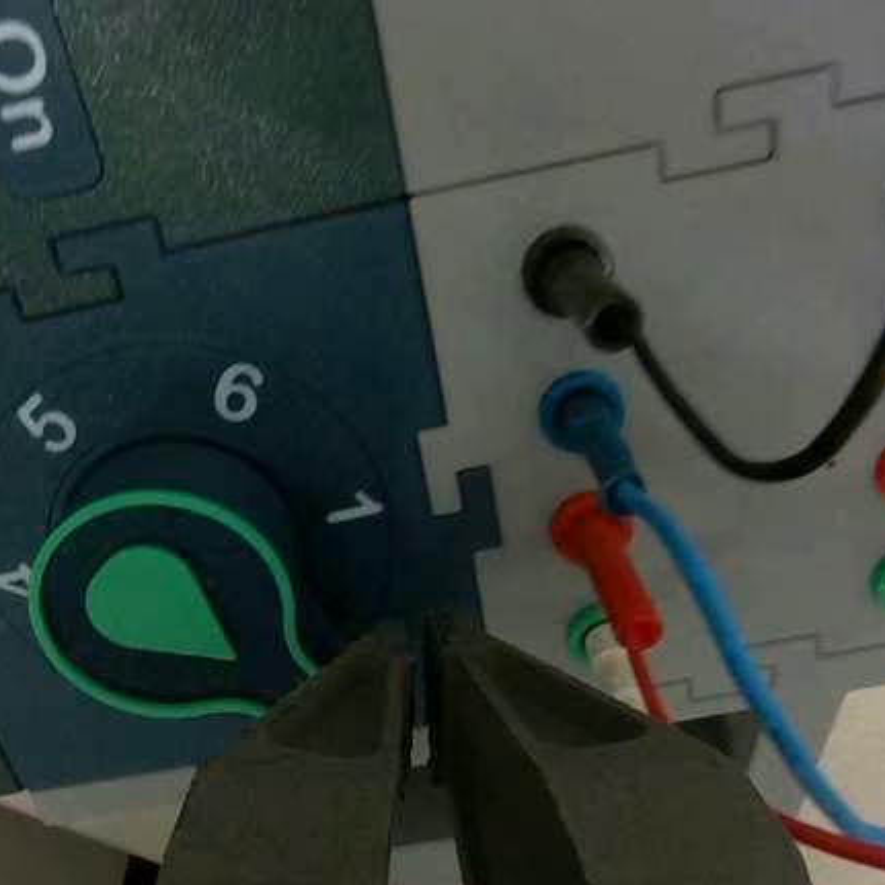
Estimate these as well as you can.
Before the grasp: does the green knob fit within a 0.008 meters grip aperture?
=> No.
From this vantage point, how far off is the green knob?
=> About 0.135 meters.
